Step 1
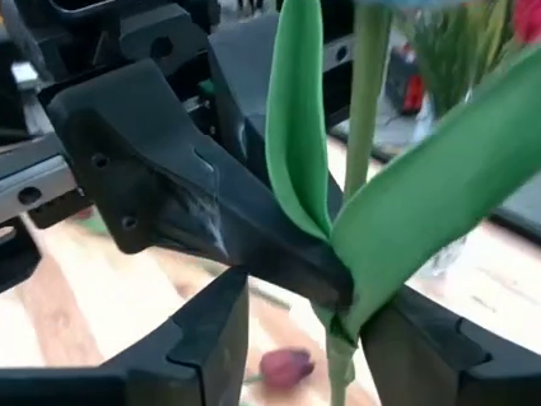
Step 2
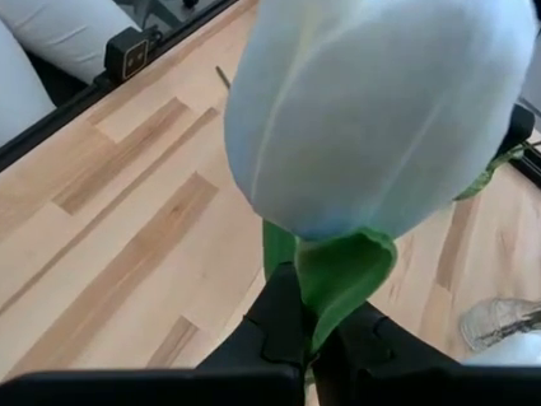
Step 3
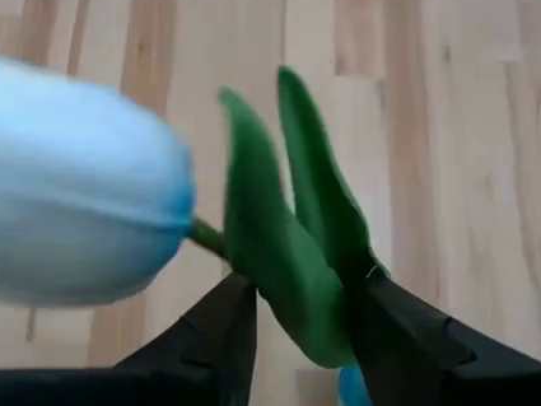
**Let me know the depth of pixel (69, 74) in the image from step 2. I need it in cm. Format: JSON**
{"estimate_cm": 79.6}

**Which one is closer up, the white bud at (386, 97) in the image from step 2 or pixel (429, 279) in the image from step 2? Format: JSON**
{"estimate": "white bud at (386, 97) in the image from step 2"}

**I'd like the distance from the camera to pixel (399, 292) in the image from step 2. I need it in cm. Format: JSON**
{"estimate_cm": 55.8}

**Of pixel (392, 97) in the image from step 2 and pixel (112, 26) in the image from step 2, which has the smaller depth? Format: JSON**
{"estimate": "pixel (392, 97) in the image from step 2"}

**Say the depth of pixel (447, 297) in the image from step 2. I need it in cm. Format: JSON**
{"estimate_cm": 59.3}

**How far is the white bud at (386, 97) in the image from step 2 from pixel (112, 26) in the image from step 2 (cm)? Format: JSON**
{"estimate_cm": 84.4}

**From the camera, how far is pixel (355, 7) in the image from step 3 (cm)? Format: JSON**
{"estimate_cm": 37.6}

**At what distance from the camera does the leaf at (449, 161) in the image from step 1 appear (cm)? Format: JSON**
{"estimate_cm": 7.2}

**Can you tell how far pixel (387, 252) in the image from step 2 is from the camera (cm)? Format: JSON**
{"estimate_cm": 7.7}

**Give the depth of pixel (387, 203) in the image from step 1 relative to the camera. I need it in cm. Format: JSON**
{"estimate_cm": 8.0}

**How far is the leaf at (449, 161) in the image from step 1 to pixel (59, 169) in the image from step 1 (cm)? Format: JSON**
{"estimate_cm": 10.6}

